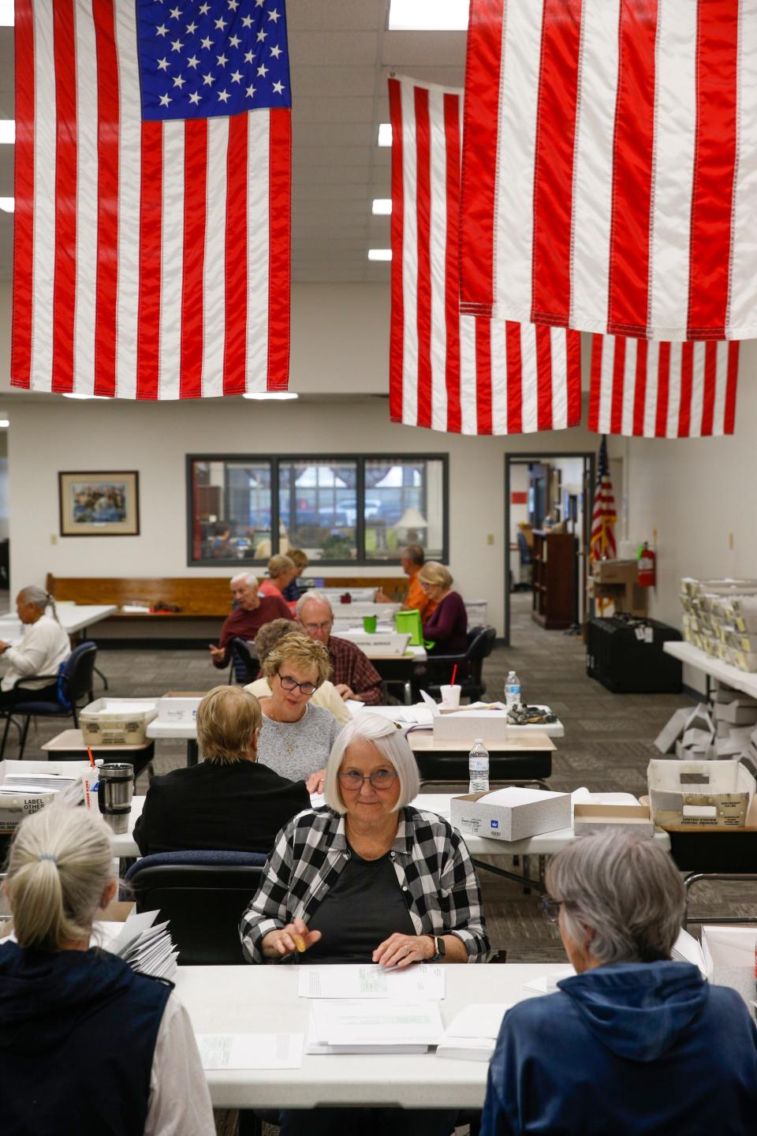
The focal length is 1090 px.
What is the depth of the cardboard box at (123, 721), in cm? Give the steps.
Endpoints: (78, 720), (156, 717)
Physical span ≈ 37.4 cm
Span in pixels = √((156 - 78)² + (720 - 717)²) = 78 px
Distance = focal length × physical span / span in pixels = 1090 × 37.4 / 78 = 522.6 cm
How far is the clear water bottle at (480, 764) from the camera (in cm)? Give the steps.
Endpoints: (478, 740), (478, 793)
Physical span ≈ 19.9 cm
Span in pixels = 793 - 740 = 53 px
Distance = focal length × physical span / span in pixels = 1090 × 19.9 / 53 = 409.3 cm
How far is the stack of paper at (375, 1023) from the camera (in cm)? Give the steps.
Endpoints: (308, 1026), (443, 1026)
Physical span ≈ 28.2 cm
Span in pixels = 443 - 308 = 135 px
Distance = focal length × physical span / span in pixels = 1090 × 28.2 / 135 = 227.7 cm
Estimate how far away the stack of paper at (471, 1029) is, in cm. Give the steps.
Endpoints: (436, 1054), (507, 1005)
Physical span ≈ 17.8 cm
Span in pixels = √((507 - 436)² + (1054 - 1005)²) = 86 px
Distance = focal length × physical span / span in pixels = 1090 × 17.8 / 86 = 225.6 cm
